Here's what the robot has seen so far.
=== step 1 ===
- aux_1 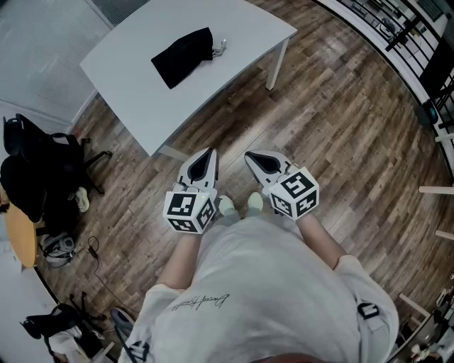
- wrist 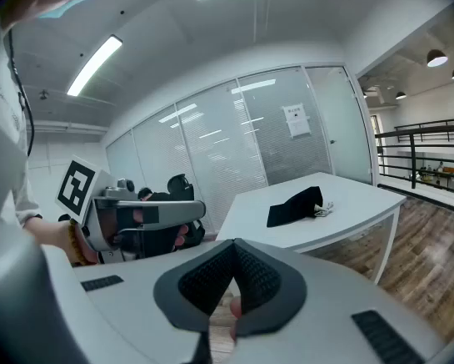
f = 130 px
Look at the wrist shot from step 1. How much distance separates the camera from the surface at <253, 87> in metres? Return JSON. {"answer_m": 1.61}
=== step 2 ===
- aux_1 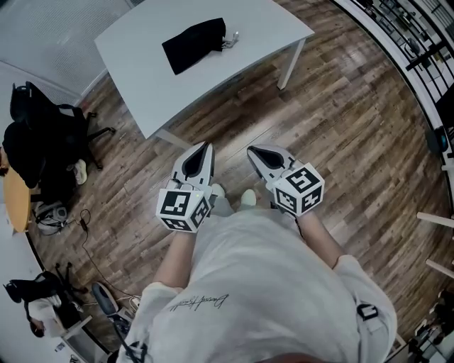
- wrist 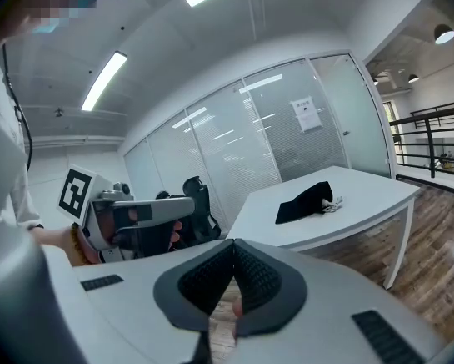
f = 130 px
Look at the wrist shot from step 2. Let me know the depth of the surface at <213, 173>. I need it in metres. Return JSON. {"answer_m": 2.06}
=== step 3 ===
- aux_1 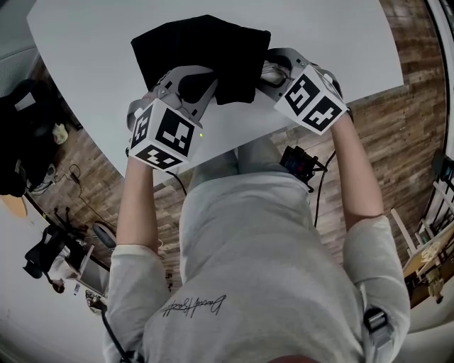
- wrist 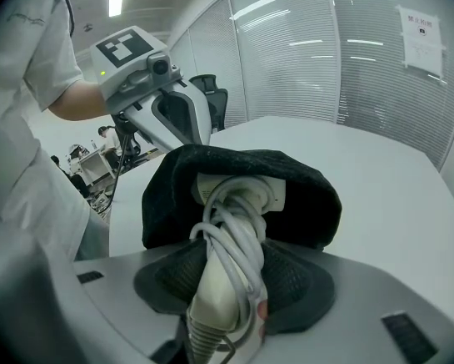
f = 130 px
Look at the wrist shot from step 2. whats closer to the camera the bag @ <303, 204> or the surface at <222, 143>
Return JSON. {"answer": "bag @ <303, 204>"}
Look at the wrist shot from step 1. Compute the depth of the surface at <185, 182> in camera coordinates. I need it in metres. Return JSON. {"answer_m": 1.39}
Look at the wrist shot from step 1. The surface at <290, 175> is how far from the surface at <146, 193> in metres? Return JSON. {"answer_m": 2.03}
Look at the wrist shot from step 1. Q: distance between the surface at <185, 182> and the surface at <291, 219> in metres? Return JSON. {"answer_m": 1.15}
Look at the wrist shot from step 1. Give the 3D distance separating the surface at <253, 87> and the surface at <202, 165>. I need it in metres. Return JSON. {"answer_m": 1.43}
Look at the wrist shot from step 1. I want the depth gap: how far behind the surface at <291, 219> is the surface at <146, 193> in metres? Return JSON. {"answer_m": 0.98}
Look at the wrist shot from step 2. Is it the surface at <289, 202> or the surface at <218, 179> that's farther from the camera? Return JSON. {"answer": "surface at <218, 179>"}
